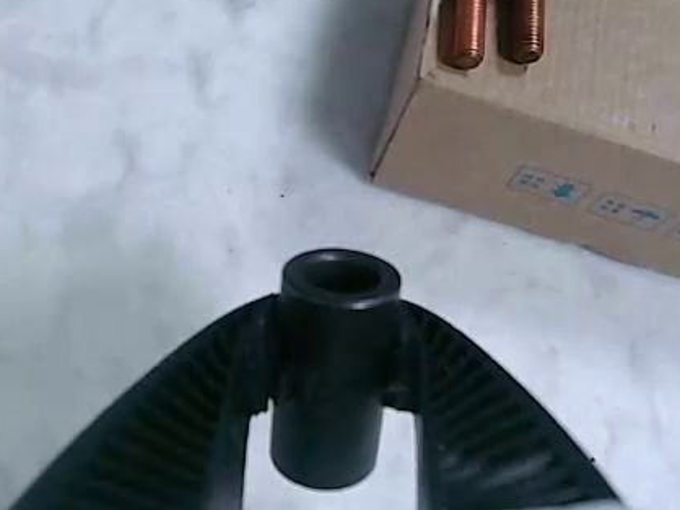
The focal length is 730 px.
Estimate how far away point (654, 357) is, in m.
0.203
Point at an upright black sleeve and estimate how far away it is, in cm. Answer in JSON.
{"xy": [335, 382], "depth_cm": 11.9}
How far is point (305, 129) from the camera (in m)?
0.210
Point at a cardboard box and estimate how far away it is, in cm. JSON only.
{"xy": [604, 202], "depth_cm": 18.9}
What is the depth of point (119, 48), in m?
0.209
